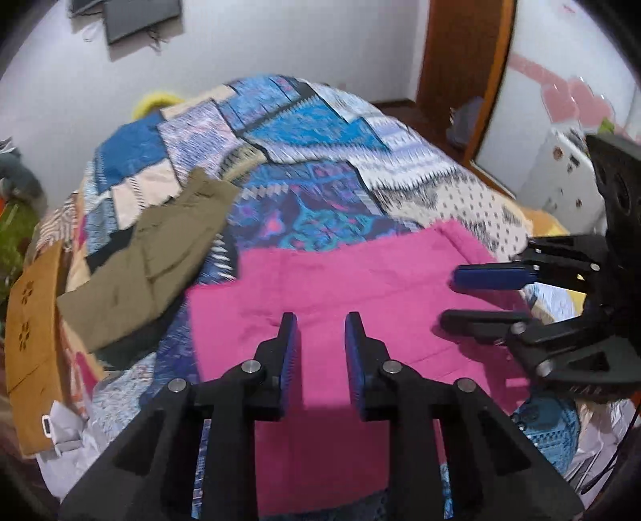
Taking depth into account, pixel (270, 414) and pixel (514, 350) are 113 millimetres apart.
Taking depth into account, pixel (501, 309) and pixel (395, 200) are 243 millimetres apart.
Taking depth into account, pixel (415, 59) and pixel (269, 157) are 2334 millimetres apart.
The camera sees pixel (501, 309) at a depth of 146 millimetres.
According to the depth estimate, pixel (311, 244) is 242 millimetres from the camera.
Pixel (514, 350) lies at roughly 87 millimetres from the camera.
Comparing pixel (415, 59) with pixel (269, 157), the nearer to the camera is pixel (269, 157).
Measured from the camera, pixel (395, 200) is 353 millimetres away.
